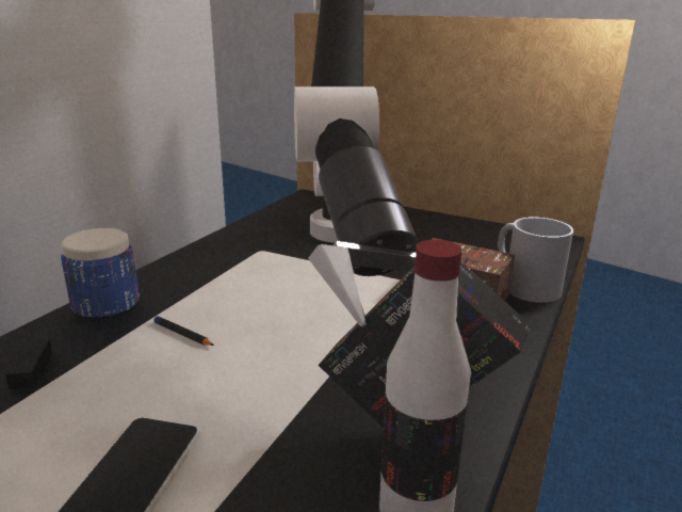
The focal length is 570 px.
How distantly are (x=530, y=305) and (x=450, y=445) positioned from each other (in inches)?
16.93

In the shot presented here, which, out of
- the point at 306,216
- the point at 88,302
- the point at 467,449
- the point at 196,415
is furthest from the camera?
the point at 306,216

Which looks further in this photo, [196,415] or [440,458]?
[196,415]

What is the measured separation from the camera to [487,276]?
0.74 metres

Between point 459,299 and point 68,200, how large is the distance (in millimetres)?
844

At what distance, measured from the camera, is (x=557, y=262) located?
0.78 m

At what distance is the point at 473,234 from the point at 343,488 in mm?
647

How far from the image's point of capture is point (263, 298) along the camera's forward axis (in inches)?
31.59

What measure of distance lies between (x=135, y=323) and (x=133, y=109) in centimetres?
55.5

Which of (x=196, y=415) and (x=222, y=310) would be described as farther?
(x=222, y=310)

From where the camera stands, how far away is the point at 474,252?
802mm

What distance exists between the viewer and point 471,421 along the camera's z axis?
0.57 m

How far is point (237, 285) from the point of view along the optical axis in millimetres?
838

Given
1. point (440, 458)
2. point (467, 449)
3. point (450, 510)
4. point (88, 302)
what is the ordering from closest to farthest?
point (440, 458), point (450, 510), point (467, 449), point (88, 302)

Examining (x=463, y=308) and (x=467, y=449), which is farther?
(x=467, y=449)

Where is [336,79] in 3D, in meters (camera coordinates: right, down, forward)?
(-0.005, -0.199, 0.646)

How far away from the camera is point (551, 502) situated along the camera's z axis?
1410mm

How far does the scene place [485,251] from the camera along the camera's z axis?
80.6cm

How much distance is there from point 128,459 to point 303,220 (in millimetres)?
652

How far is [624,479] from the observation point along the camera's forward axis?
1483mm

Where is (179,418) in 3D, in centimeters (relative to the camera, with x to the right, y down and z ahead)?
(-16.0, 16.1, 56.7)

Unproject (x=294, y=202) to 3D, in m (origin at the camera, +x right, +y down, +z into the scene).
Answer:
(-0.097, -0.112, 1.197)

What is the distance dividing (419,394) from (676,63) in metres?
2.50
